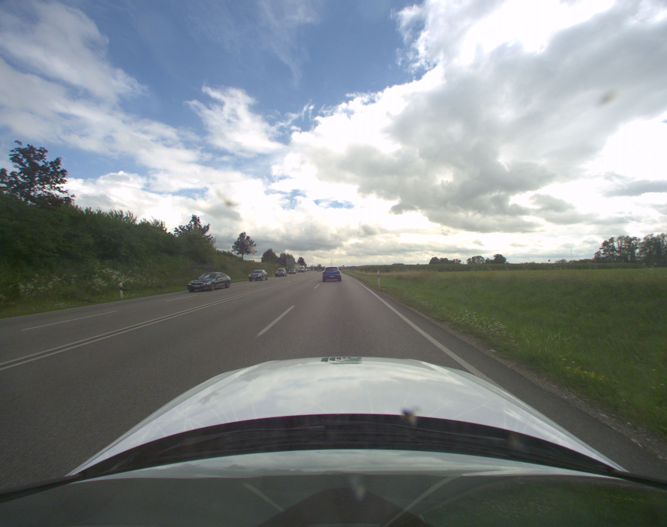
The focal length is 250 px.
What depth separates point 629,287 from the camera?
5.44 metres

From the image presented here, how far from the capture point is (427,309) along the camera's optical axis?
7908 mm

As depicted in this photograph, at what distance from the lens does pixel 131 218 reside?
123ft

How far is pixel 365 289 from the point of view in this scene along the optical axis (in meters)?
14.9

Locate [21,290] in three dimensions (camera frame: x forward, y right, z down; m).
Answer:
(13.43, -17.02, 1.50)

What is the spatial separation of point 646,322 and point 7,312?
22540 millimetres

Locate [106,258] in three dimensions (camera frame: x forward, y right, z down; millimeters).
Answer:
(21188, -19698, -259)

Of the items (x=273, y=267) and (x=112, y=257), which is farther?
(x=273, y=267)

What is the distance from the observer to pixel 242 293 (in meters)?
15.9

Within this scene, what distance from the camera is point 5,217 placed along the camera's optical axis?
1403 centimetres

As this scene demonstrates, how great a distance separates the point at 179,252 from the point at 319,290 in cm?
2479

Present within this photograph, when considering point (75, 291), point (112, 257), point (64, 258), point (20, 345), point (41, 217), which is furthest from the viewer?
point (112, 257)

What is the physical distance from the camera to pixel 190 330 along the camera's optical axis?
20.8 ft

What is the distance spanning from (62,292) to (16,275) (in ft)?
7.17

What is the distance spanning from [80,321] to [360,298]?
10.0m

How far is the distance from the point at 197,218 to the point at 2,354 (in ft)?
119

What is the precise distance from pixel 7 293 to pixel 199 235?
22.8m

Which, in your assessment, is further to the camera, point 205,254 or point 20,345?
point 205,254

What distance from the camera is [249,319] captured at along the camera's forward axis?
289 inches

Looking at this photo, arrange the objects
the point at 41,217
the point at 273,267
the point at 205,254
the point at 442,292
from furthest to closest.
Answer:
1. the point at 273,267
2. the point at 205,254
3. the point at 41,217
4. the point at 442,292

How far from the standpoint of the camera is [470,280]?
11.4 m

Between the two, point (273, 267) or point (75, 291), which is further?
point (273, 267)

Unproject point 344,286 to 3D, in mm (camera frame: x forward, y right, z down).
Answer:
(18110, 444, 1753)
